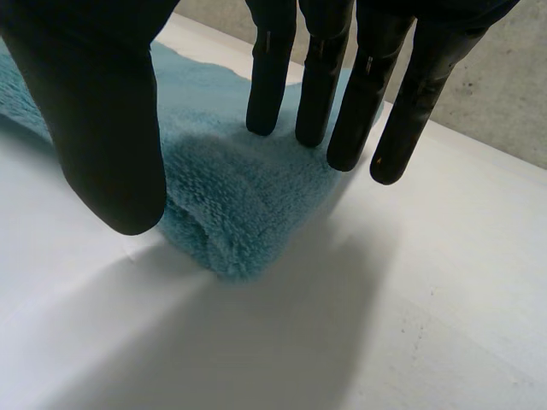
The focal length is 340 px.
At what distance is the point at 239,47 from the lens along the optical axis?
70.3cm

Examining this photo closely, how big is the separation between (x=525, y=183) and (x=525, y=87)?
0.18m

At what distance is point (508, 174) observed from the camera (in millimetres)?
465

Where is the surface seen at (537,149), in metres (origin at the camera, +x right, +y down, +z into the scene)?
(0.439, -0.088, 0.549)

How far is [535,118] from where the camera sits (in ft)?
1.76

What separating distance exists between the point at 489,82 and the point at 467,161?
193 mm

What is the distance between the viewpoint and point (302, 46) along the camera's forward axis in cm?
70.0

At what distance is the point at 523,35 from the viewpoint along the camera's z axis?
20.21 inches

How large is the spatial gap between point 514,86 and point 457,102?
83 millimetres

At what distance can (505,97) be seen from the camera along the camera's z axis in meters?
0.55

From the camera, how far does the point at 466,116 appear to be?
58.6cm

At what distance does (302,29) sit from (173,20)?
29.5cm

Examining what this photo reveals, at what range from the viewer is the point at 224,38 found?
0.73 meters

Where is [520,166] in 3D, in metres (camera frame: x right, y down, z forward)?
(0.389, -0.055, 0.519)

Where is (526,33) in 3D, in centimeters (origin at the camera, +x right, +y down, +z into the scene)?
(39.2, -25.9, 51.2)

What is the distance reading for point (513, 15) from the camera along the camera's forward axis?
51.3 cm
